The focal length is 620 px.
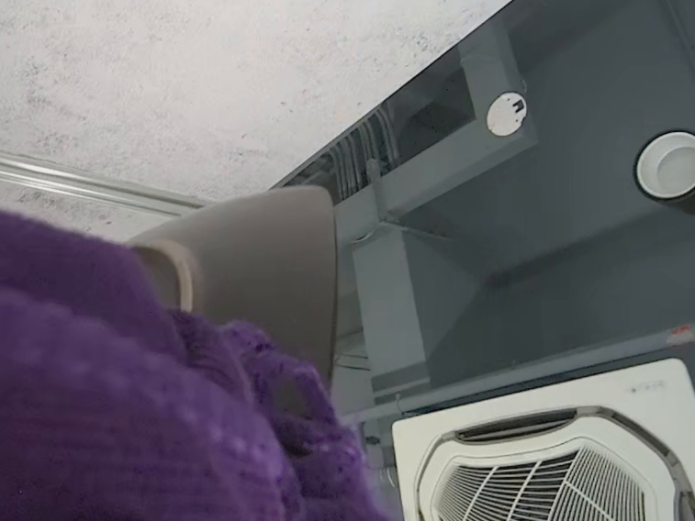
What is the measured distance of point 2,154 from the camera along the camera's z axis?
73.7 cm

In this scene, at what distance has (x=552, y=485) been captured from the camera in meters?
1.592

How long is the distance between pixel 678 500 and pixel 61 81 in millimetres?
1407

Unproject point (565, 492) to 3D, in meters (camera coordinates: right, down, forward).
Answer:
(0.453, 0.473, 1.574)

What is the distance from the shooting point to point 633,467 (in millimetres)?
1500

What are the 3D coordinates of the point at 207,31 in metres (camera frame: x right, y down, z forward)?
(-0.152, -0.232, 0.634)

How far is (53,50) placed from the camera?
0.607 m

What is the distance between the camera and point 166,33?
0.621m

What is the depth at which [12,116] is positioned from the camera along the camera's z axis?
26.85 inches

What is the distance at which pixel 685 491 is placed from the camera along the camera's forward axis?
57.71 inches

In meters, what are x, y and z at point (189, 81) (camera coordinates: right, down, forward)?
(-0.188, -0.199, 0.695)

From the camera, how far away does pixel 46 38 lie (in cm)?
58.8

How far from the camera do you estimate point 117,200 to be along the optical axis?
85.8cm
